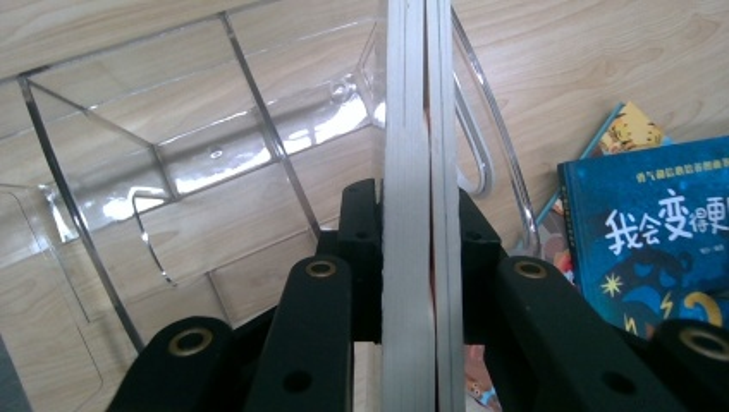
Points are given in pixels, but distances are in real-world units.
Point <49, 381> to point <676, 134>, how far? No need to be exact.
536 millimetres
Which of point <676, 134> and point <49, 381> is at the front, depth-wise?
Point <49, 381>
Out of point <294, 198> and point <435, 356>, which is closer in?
Point <435, 356>
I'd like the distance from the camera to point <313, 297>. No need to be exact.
67 millimetres
